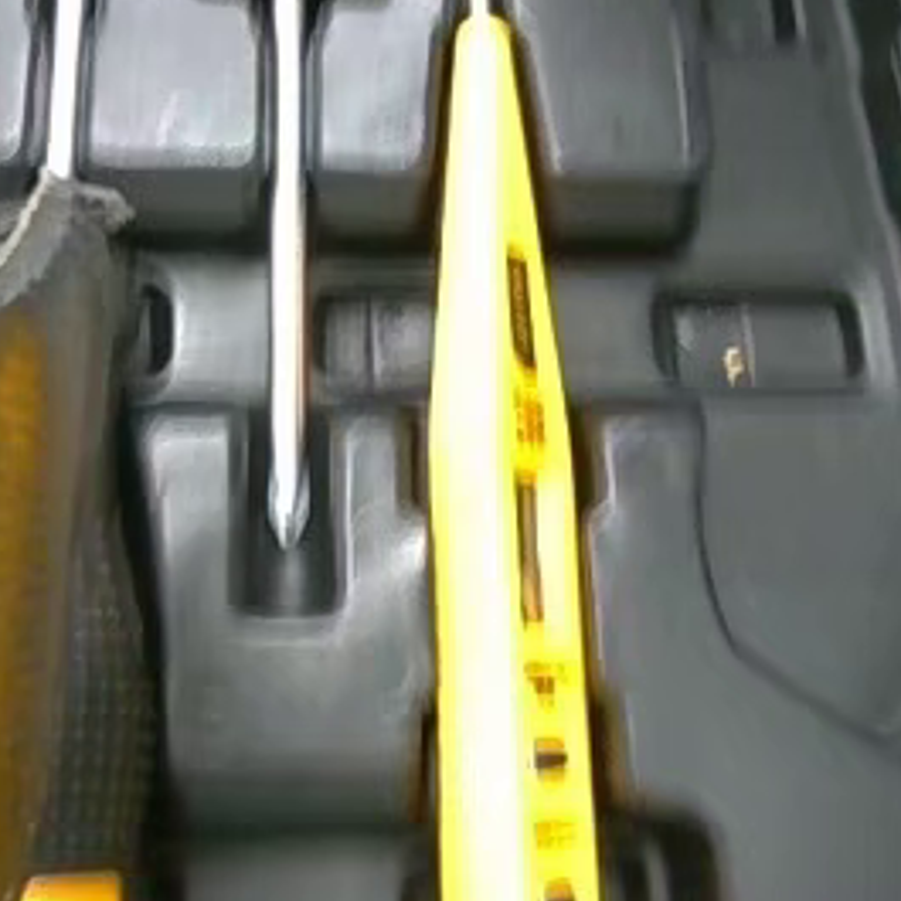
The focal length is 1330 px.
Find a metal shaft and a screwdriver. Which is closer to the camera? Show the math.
Metal shaft: pixel (290, 1), depth ≈ 16.9 cm
Screwdriver: pixel (518, 783), depth ≈ 13.3 cm
Compare the depths: 13.3 < 16.9
Answer: screwdriver
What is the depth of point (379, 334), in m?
0.163
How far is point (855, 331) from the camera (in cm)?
17.0
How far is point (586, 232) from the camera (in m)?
0.170
